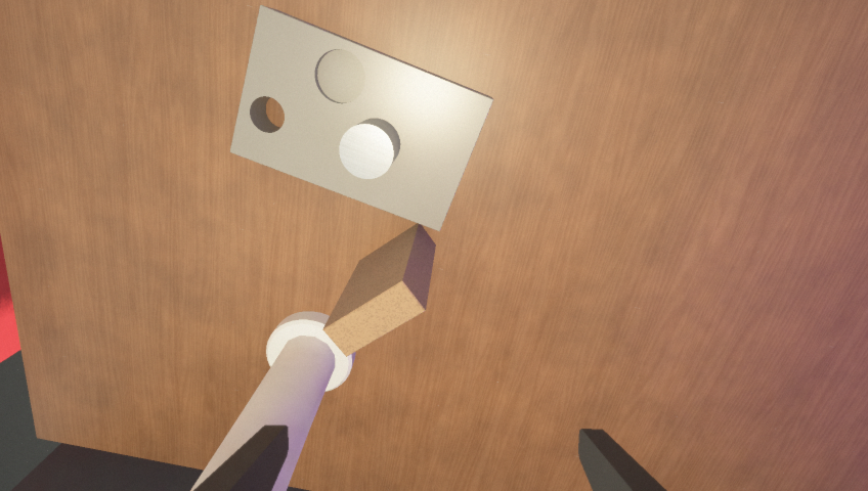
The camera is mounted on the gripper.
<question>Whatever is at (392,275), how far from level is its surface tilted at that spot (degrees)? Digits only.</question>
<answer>90</answer>
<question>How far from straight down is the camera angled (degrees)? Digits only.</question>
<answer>22</answer>
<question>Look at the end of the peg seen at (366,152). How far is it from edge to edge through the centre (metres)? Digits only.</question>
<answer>0.04</answer>
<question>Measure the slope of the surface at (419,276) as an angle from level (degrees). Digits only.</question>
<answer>90</answer>
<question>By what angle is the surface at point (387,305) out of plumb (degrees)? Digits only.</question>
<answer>90</answer>
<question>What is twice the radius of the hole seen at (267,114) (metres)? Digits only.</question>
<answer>0.03</answer>
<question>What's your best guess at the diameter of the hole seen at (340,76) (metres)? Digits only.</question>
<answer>0.04</answer>
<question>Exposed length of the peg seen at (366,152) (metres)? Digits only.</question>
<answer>0.04</answer>
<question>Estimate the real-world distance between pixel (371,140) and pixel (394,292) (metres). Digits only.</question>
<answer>0.11</answer>
